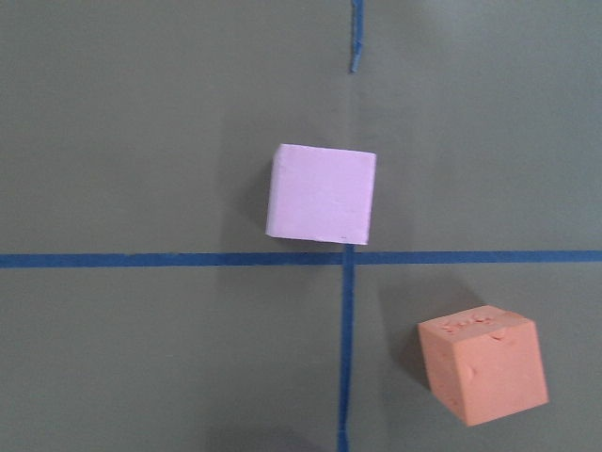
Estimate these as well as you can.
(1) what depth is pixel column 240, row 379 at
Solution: Looking through the camera, pixel column 240, row 379 is about 332 millimetres away.
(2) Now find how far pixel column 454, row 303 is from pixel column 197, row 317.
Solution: In the real scene, pixel column 197, row 317 and pixel column 454, row 303 are separated by 205 millimetres, point to point.
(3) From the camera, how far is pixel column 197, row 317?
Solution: From where the picture was taken, pixel column 197, row 317 is about 327 millimetres away.
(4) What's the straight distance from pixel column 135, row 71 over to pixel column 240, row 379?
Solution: The Euclidean distance from pixel column 135, row 71 to pixel column 240, row 379 measures 241 millimetres.
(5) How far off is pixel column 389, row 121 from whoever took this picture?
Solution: The camera sees pixel column 389, row 121 at a depth of 346 millimetres.
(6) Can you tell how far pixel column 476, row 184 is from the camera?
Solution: The range from the camera to pixel column 476, row 184 is 357 millimetres.
